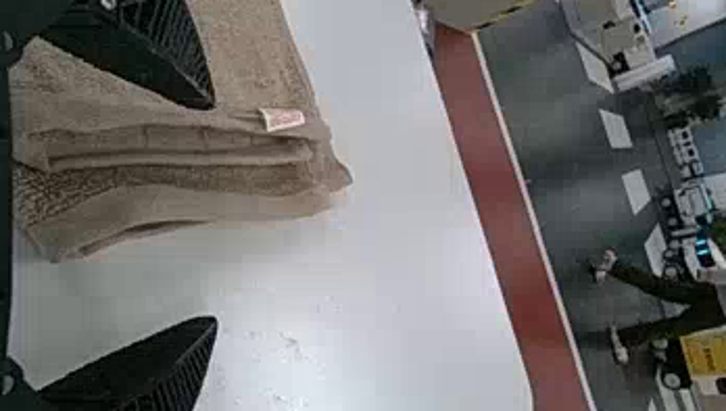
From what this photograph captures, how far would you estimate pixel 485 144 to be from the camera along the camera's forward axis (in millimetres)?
2691

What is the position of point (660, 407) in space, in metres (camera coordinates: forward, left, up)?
(3.938, -2.727, -1.859)

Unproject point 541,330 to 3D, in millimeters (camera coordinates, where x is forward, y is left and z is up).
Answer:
(2575, -1044, -733)

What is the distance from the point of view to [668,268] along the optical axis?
243.65 inches

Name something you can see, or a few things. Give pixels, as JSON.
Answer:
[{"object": "small pale label", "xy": [282, 119]}]

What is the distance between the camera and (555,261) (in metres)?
2.981

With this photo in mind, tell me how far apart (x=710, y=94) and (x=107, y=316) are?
44.620ft

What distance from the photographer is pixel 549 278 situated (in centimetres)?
283.0

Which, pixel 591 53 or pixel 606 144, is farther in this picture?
pixel 591 53

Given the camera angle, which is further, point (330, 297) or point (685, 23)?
point (685, 23)

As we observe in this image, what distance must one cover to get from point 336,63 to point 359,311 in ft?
0.603

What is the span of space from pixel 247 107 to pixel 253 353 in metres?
0.135

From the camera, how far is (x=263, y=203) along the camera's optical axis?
25.8cm

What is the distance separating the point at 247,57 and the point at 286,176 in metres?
0.074

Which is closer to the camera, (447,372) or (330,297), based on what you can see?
(330,297)

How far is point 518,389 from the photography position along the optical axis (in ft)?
1.368

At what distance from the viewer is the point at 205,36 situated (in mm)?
255

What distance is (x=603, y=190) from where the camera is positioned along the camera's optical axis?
15.125 ft
